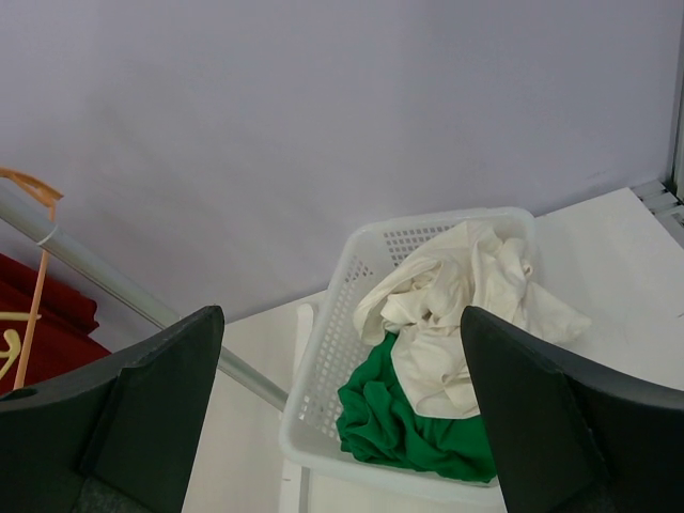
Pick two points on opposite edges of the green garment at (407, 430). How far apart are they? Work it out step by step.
True span ≈ 16.0 cm
Edge pixels: (351, 376), (458, 479)
Span in pixels = √((458 - 351)² + (479 - 376)²) = 149 px
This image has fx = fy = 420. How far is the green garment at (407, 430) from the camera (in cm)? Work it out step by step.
Depth = focal length · true span / span in pixels = 420 · 16.0 / 149 = 45.1 cm
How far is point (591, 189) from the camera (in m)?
0.614
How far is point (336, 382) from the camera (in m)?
0.540
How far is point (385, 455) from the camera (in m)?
0.459
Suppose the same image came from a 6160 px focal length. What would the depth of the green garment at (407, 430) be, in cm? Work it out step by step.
Depth = focal length · true span / span in pixels = 6160 · 16.0 / 149 = 661.5 cm
